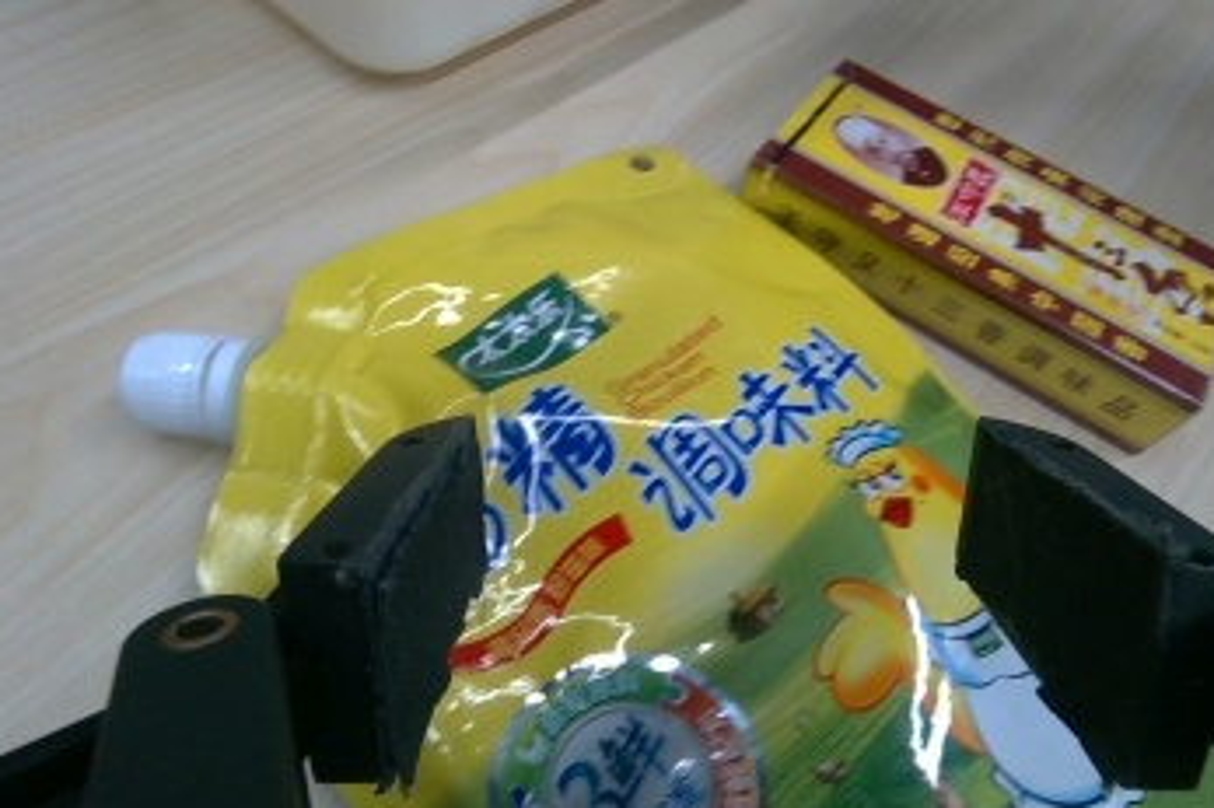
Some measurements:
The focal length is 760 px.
**Question:** Set the gripper width for the white screw cap: how wide is it? Give it in centimetres. Roughly is fine.
**Answer:** The width across the white screw cap works out to 2 cm.

**Question:** Estimate the camera's range to the small yellow-and-red box. Give it in centimetres. Roughly is fine.
**Answer:** The small yellow-and-red box sits 19 cm from the camera.

**Question:** What is the depth value of the yellow spouted pouch? Give it in centimetres. Roughly is fine.
**Answer:** The z-distance from the camera to the yellow spouted pouch is 13 cm.

**Question:** Please, the length of the small yellow-and-red box? Give it in centimetres. Roughly is fine.
**Answer:** The longest measurement of the small yellow-and-red box is around 12 cm.

